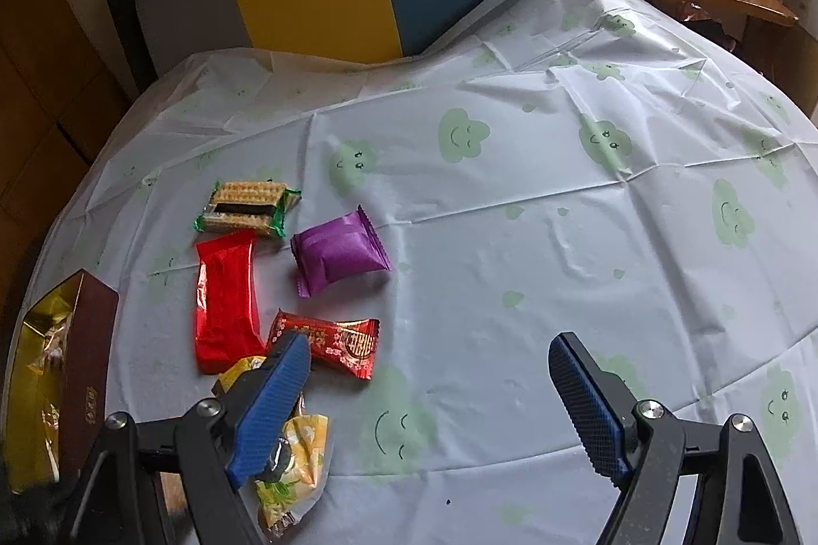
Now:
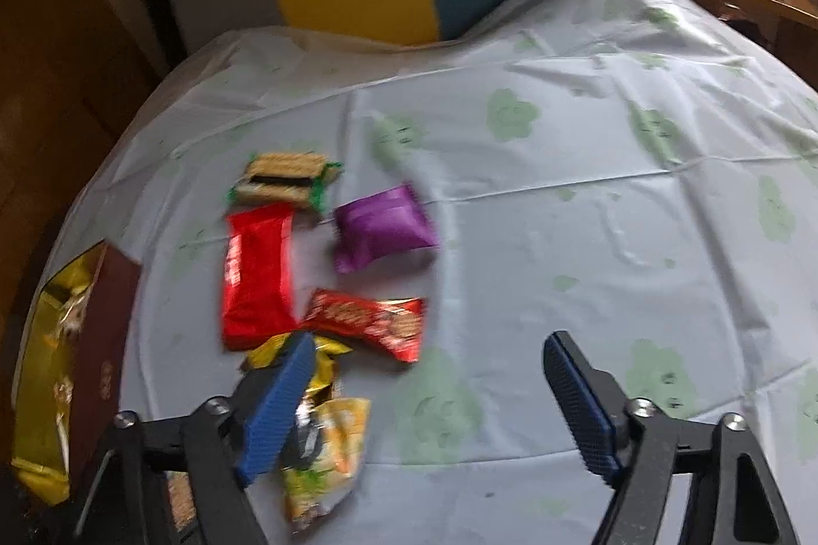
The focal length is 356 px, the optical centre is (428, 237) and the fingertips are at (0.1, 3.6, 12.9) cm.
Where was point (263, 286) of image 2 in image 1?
[231, 311]
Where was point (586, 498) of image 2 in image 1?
[544, 505]
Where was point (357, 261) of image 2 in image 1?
[313, 286]
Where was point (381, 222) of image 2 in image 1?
[336, 248]
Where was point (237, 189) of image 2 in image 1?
[204, 217]
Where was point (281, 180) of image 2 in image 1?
[244, 208]
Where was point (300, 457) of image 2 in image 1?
[271, 469]
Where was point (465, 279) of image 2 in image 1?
[417, 299]
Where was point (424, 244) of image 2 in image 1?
[377, 267]
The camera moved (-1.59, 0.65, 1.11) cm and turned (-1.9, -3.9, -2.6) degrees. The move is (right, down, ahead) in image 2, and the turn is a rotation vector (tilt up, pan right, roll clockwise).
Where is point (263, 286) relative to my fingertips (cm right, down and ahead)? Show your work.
Same point in image 1: (231, 311)
Lens distortion: too large to triangulate
Estimated depth ≈ 22.6 cm
Right of the camera ≈ -11.4 cm
Down from the camera ≈ 3.3 cm
From the fingertips = (right, down, depth) - fingertips = (-11.4, 3.3, 22.6) - (0.1, 3.6, 12.9) = (-11.5, -0.3, 9.7) cm
Would closing now pinch that exact spot? no
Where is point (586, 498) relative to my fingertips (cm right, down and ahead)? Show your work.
Same point in image 1: (544, 505)
Lens distortion: too large to triangulate
Estimated depth ≈ 12.7 cm
Right of the camera ≈ 7.8 cm
Down from the camera ≈ 12.9 cm
From the fingertips = (right, down, depth) - fingertips = (7.8, 12.9, 12.7) - (0.1, 3.6, 12.9) = (7.7, 9.3, -0.2) cm
Would closing now pinch that exact spot? no
